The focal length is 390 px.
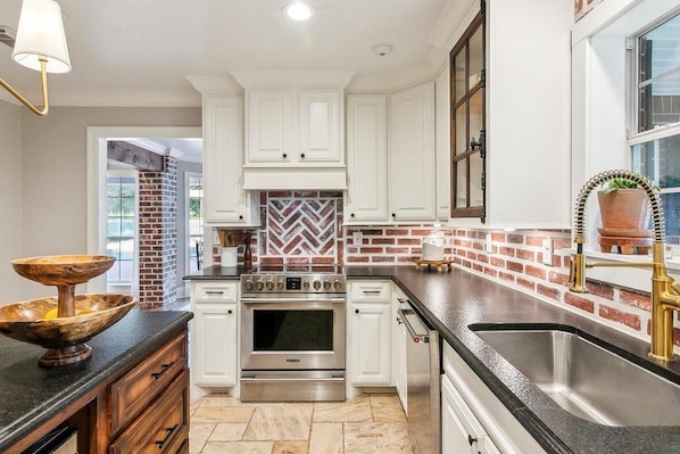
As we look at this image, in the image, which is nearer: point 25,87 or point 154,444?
point 154,444

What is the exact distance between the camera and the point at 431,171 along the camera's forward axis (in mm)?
2983

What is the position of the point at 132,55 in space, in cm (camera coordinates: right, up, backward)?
(-142, 118, -267)

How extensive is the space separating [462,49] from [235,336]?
7.90 feet

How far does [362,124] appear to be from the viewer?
3135mm

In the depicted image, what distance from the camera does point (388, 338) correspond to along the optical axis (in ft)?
9.42

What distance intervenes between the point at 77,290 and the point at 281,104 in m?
2.47

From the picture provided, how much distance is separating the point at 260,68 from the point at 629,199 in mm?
2489

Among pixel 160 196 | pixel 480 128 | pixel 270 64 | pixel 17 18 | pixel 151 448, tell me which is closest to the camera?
pixel 151 448

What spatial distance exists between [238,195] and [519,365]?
7.85ft

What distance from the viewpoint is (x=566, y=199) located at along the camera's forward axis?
5.38 ft

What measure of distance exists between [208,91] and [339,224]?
5.05ft

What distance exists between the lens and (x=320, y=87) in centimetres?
303

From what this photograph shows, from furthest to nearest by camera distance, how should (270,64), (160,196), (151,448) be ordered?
(160,196), (270,64), (151,448)

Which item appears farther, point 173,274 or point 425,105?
point 173,274

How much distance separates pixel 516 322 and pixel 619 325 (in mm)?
335

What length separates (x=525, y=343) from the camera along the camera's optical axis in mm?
1432

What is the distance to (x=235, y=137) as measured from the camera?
10.3ft

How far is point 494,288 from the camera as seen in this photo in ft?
7.23

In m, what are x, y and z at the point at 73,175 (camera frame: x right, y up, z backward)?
(-2.42, 0.46, -3.53)

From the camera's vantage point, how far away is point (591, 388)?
4.15ft

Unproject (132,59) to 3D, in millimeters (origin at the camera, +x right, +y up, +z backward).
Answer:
(-1463, 1179, -2746)

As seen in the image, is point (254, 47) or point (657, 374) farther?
point (254, 47)
